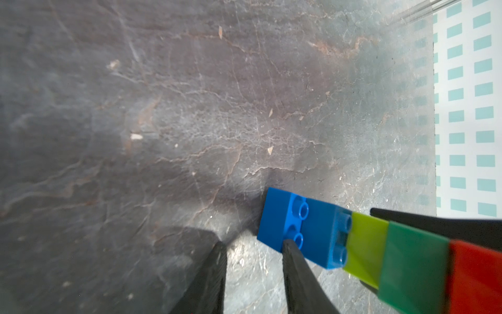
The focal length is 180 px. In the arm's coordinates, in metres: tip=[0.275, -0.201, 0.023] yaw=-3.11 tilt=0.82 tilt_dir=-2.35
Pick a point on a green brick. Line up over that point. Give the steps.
Green brick: pixel (415, 256)
Going straight down, the gripper lands at: (239, 244)
Offset right in the picture ≈ 0.038 m
Offset up in the picture ≈ 0.010 m, after correcting for the viewing angle (in raw pixels, the point is below the landing spot)
Picture right, in the arm's axes = (cos(yaw), sin(yaw)) = (cos(-3.11), sin(-3.11)) = (-1.000, -0.032)
Picture up, in the arm's axes = (-sin(yaw), cos(yaw)) = (0.032, -1.000)
Move = offset right * picture right + offset up * picture up = 0.038 * (-1.000, -0.032) + 0.010 * (0.032, -1.000) = (-0.038, -0.011) m
Target = tip + move = (0.275, -0.201) + (-0.038, -0.011) = (0.237, -0.212) m
Length of the move = sqrt((-0.038)^2 + (-0.011)^2) = 0.040 m
Lined up before the move (within 0.02 m)? 0.040 >= 0.02, so no
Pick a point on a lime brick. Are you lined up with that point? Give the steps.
Lime brick: pixel (366, 238)
Going straight down, the gripper lands at: (239, 244)
Offset right in the picture ≈ 0.048 m
Offset up in the picture ≈ 0.007 m
Picture right, in the arm's axes = (cos(yaw), sin(yaw)) = (cos(-3.11), sin(-3.11)) = (-1.000, -0.032)
Picture up, in the arm's axes = (-sin(yaw), cos(yaw)) = (0.032, -1.000)
Move = offset right * picture right + offset up * picture up = 0.048 * (-1.000, -0.032) + 0.007 * (0.032, -1.000) = (-0.048, -0.009) m
Target = tip + move = (0.275, -0.201) + (-0.048, -0.009) = (0.227, -0.210) m
Length of the move = sqrt((-0.048)^2 + (-0.009)^2) = 0.049 m
Lined up (within 0.02 m)? 0.049 >= 0.02, so no
